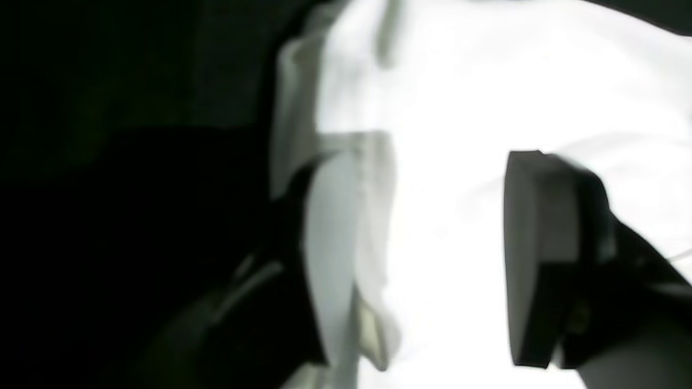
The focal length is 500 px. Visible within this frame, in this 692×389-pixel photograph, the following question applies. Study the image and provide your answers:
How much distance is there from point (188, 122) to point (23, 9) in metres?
0.050

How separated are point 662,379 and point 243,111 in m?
0.147

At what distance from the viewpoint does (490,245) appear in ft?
0.592

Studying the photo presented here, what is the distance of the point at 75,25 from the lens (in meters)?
0.163

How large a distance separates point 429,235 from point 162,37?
105 millimetres

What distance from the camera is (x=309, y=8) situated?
0.609ft

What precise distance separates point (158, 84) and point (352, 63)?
0.060 m

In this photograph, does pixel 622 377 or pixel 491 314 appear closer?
pixel 622 377

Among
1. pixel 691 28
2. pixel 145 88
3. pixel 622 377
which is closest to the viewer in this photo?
pixel 622 377

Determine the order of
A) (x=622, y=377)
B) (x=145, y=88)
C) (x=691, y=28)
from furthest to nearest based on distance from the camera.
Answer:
1. (x=691, y=28)
2. (x=145, y=88)
3. (x=622, y=377)

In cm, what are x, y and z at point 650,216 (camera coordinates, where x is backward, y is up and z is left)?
(-20.8, -0.9, -13.8)

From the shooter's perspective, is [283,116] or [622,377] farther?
[283,116]

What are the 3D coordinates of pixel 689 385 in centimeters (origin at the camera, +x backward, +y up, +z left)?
(-5.5, -2.4, -4.3)

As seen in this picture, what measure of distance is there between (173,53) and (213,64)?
1.1cm

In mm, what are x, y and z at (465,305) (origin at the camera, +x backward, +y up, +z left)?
(-177, -41, -44)

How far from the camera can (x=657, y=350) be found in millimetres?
62

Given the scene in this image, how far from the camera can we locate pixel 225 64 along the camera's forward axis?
17.5 centimetres

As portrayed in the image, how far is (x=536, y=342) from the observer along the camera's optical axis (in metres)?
0.084

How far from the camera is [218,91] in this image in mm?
174

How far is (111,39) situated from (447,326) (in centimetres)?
14.0

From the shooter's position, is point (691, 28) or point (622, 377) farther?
point (691, 28)

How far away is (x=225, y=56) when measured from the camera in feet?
0.575

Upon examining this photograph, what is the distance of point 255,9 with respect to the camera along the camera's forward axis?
180 mm
